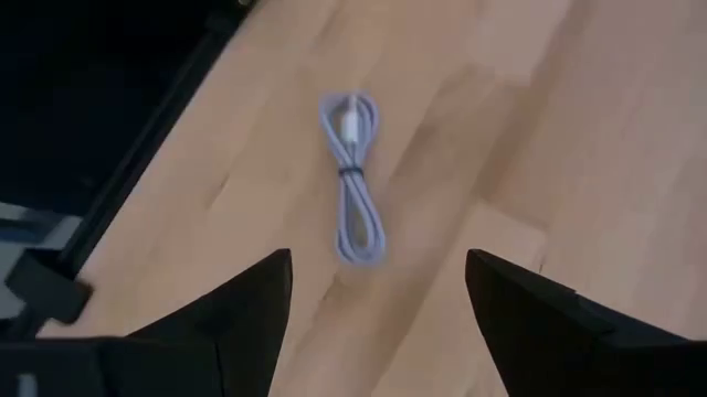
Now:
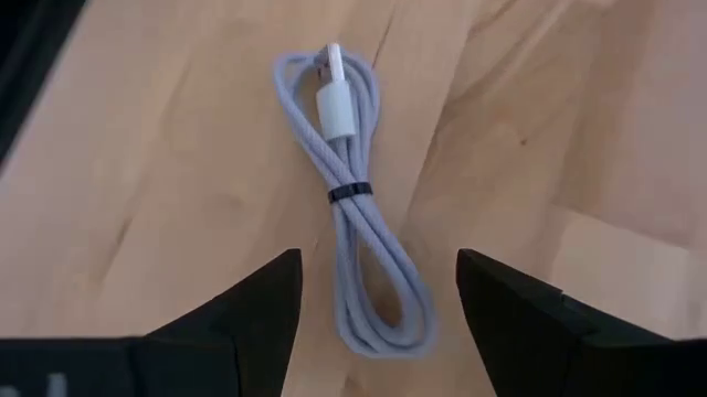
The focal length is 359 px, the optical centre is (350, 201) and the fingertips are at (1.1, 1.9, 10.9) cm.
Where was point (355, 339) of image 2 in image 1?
[342, 253]
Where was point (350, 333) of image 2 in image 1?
[340, 250]
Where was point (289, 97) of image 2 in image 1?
[326, 118]
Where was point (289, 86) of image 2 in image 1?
[327, 112]
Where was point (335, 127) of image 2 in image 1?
[348, 136]
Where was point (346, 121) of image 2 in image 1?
[354, 133]
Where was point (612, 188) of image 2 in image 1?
[508, 189]
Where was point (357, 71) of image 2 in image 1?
[366, 106]
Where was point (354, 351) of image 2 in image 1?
[340, 259]
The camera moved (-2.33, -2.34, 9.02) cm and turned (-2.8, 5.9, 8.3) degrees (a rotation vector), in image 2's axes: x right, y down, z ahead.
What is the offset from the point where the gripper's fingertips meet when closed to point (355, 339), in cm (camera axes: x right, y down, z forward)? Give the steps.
Same point in image 1: (342, 253)
Lens distortion: small
Corrected for the turn = (342, 253) rotated by (2.8, -5.9, -8.3) degrees = (311, 239)
Disparity in y = 239 - 339 = -100 px
Pixels from centre = 239 - 201 = 38 px
Depth = (focal length × move down - pixels from centre × move ahead) / disparity = (359 × (-2.34) - 38 × 9.02) / (-100) = (-840.06 - 342.76) / (-100) = -1182.82 / (-100) = 11.8 cm
Right of the camera = (x - centre x) × depth / focal length = (355 - 350) × 11.8 / 359 = 0.2 cm
Down from the camera = (y - centre y) × depth / focal length = (339 - 201) × 11.8 / 359 = 4.5 cm
From the fingertips = (right, down, depth) - fingertips = (0.2, 4.5, 11.8) - (1.1, 1.9, 10.9) = (-0.9, 2.6, 0.9) cm
Between the fingers? no
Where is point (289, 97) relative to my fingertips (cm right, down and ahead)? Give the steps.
Same point in image 1: (326, 118)
Lens distortion: small
Corrected for the turn = (326, 118) rotated by (2.8, -5.9, -8.3) degrees = (275, 105)
Disparity in x = 275 - 289 = -14 px
Pixels from centre = 275 - 350 = -75 px
Depth = (focal length × move right - pixels from centre × move ahead) / disparity = (359 × (-2.33) - (-75) × 9.02) / (-14) = (-836.47 - (-676.5)) / (-14) = -159.97 / (-14) = 11.4 cm
Right of the camera = (x - centre x) × depth / focal length = (289 - 350) × 11.4 / 359 = -1.9 cm
Down from the camera = (y - centre y) × depth / focal length = (97 - 201) × 11.4 / 359 = -3.3 cm
From the fingertips = (right, down, depth) - fingertips = (-1.9, -3.3, 11.4) - (1.1, 1.9, 10.9) = (-3.0, -5.2, 0.5) cm
Between the fingers? no
